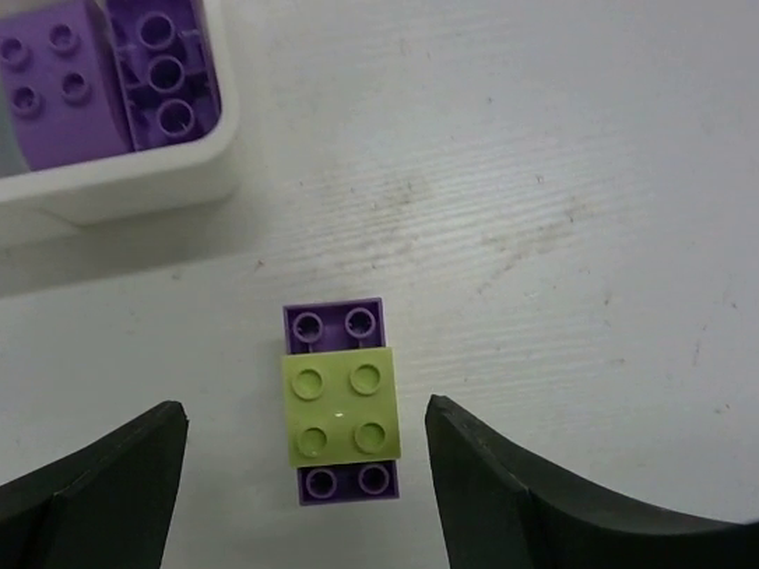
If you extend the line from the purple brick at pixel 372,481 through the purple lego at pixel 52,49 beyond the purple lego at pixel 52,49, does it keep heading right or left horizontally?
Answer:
Left.
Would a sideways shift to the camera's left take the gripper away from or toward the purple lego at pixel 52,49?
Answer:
Toward.
